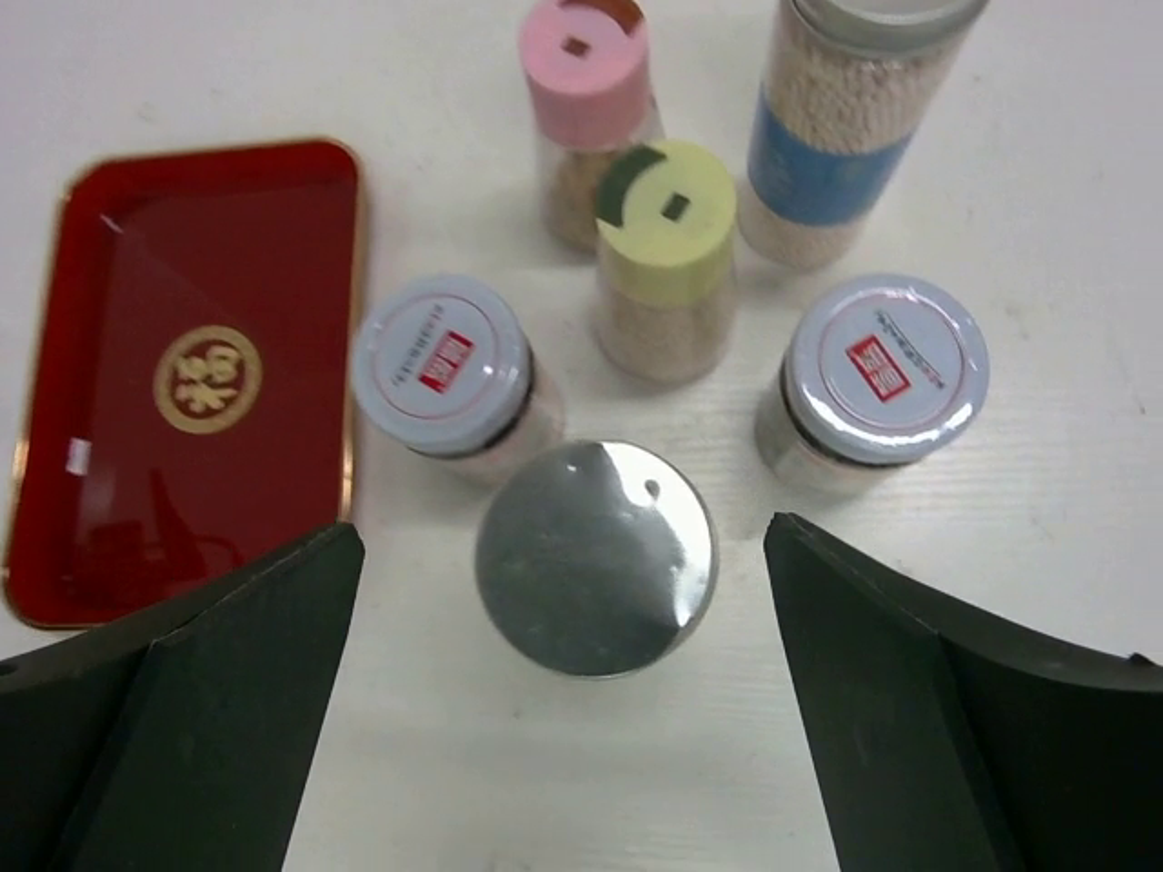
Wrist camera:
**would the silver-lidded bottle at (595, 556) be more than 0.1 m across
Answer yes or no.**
no

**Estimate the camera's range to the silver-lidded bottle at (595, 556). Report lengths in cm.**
I'd say 16.6 cm.

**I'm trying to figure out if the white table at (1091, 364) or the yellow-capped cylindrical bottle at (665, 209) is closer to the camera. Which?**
Closer: the yellow-capped cylindrical bottle

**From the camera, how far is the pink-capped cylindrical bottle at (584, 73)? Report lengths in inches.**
Somewhere near 9.7 in.

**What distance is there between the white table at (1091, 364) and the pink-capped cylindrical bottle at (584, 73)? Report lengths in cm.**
About 25.0 cm apart.

